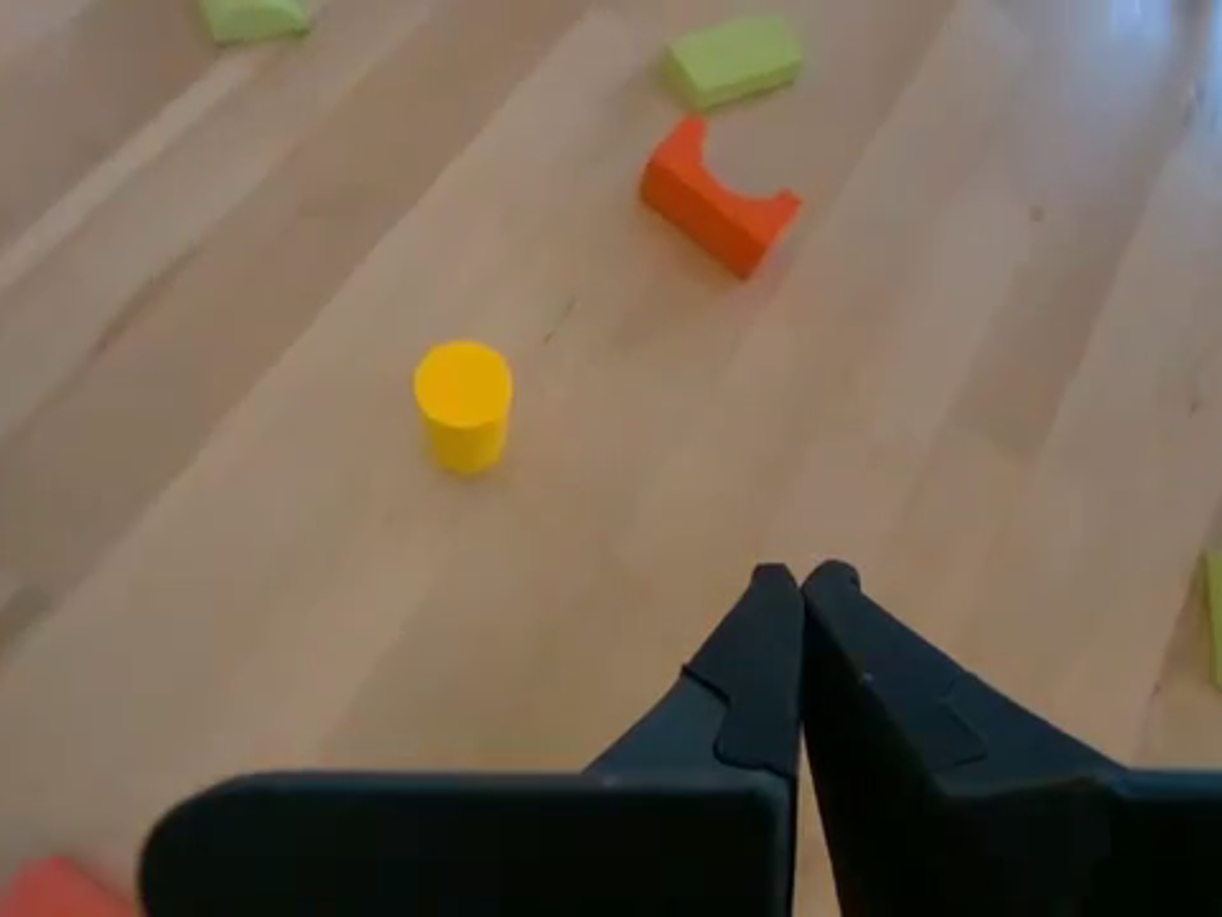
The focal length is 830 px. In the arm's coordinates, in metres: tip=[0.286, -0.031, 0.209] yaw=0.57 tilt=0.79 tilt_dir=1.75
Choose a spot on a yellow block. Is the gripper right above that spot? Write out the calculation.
Yellow block: at (462, 378)
Where the gripper would land: (533, 719)
Offset right in the image ≈ -0.040 m
Offset up in the image ≈ 0.096 m
Image right, in the arm's axes = (cos(yaw), sin(yaw)) = (cos(0.57), sin(0.57)) = (0.842, 0.540)
Image up, in the arm's axes = (-sin(yaw), cos(yaw)) = (-0.540, 0.842)
Move = offset right · image right + offset up · image up = -0.040 · (0.842, 0.540) + 0.096 · (-0.540, 0.842) = (-0.086, 0.059) m
New position = tip + move = (0.286, -0.031) + (-0.086, 0.059) = (0.200, 0.028) m
Distance to move = √((-0.086)² + 0.059²) = 0.104 m
Lined up (within 0.02 m)? 0.104 ≥ 0.02, so no
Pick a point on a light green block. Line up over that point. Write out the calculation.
Light green block: at (739, 59)
Where the gripper would land: (533, 719)
Offset right in the image ≈ 0.063 m
Offset up in the image ≈ 0.286 m
Image right, in the arm's axes = (cos(yaw), sin(yaw)) = (cos(0.57), sin(0.57)) = (0.842, 0.540)
Image up, in the arm's axes = (-sin(yaw), cos(yaw)) = (-0.540, 0.842)
Move = offset right · image right + offset up · image up = 0.063 · (0.842, 0.540) + 0.286 · (-0.540, 0.842) = (-0.101, 0.275) m
New position = tip + move = (0.286, -0.031) + (-0.101, 0.275) = (0.185, 0.244) m
Distance to move = √((-0.101)² + 0.275²) = 0.293 m
Lined up before the move (within 0.02 m)? 0.293 ≥ 0.02, so no
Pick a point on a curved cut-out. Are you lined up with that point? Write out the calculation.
Curved cut-out: at (734, 225)
Where the gripper would land: (533, 719)
Offset right in the image ≈ 0.058 m
Offset up in the image ≈ 0.191 m
Image right, in the arm's axes = (cos(yaw), sin(yaw)) = (cos(0.57), sin(0.57)) = (0.842, 0.540)
Image up, in the arm's axes = (-sin(yaw), cos(yaw)) = (-0.540, 0.842)
Move = offset right · image right + offset up · image up = 0.058 · (0.842, 0.540) + 0.191 · (-0.540, 0.842) = (-0.054, 0.192) m
New position = tip + move = (0.286, -0.031) + (-0.054, 0.192) = (0.232, 0.161) m
Distance to move = √((-0.054)² + 0.192²) = 0.199 m
Lined up (within 0.02 m)? 0.199 ≥ 0.02, so no
